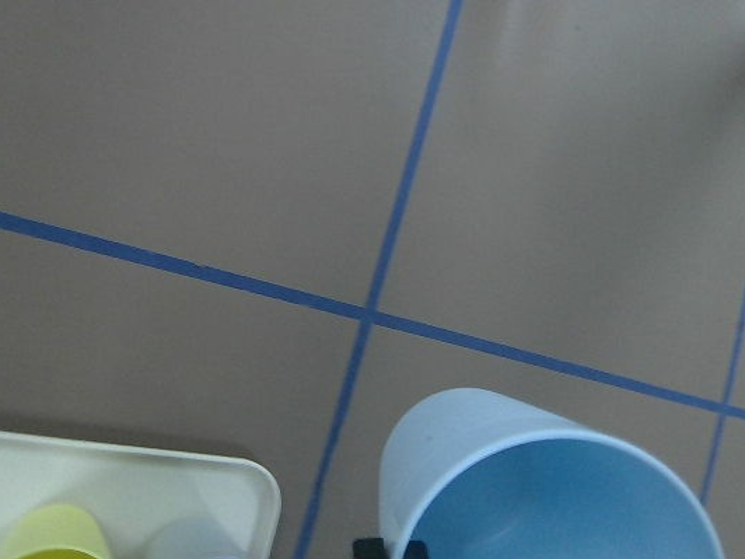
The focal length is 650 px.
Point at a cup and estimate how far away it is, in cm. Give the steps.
Position in the image: (55, 531)
Edge pixels: (10, 531), (100, 531)
Size in the image = 100 - 10 = 90 px
Actual size ≈ 5.1 cm
Depth = focal length × actual size / size in the image = 650 × 5.1 / 90 = 36.8 cm
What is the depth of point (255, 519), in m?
0.447
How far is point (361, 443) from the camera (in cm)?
47.8
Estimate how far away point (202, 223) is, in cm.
43.8
